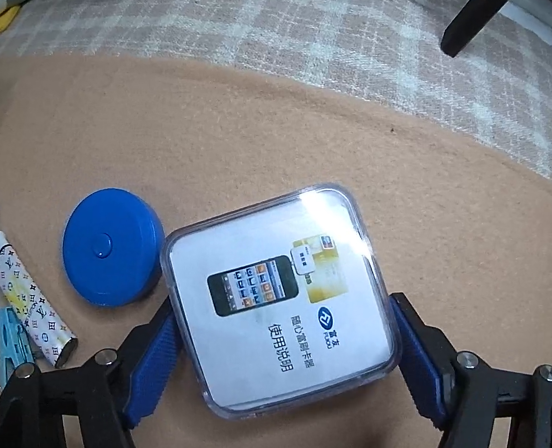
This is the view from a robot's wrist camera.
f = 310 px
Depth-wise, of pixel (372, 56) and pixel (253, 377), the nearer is pixel (253, 377).
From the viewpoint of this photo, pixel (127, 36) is 6 inches away.
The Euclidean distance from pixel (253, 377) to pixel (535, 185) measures 7 inches.
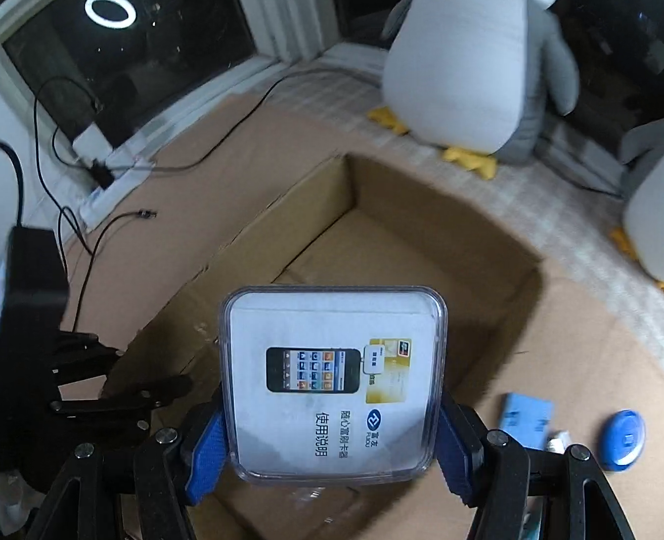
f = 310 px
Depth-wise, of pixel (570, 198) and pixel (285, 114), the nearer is pixel (570, 198).
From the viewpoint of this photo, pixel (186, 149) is 15 inches away.
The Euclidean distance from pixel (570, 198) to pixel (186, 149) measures 19 inches.
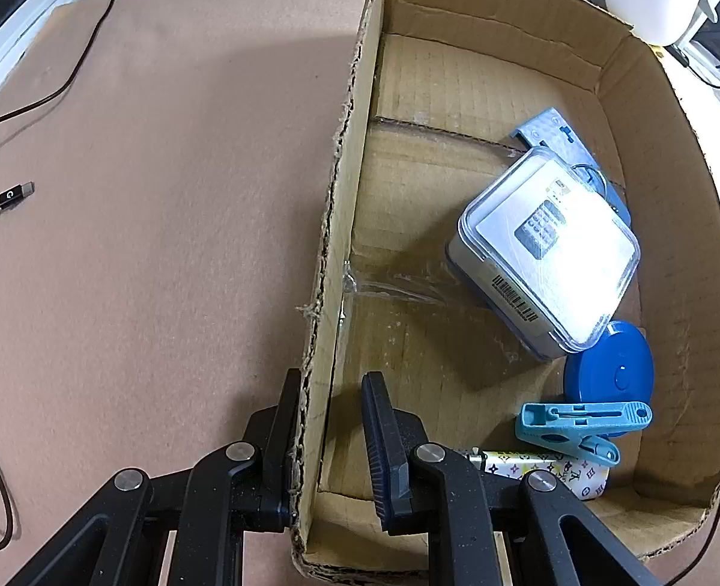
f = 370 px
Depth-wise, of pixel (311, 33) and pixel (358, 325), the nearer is pixel (358, 325).
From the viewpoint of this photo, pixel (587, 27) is 6 inches away.
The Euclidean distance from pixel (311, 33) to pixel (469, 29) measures 4 inches.
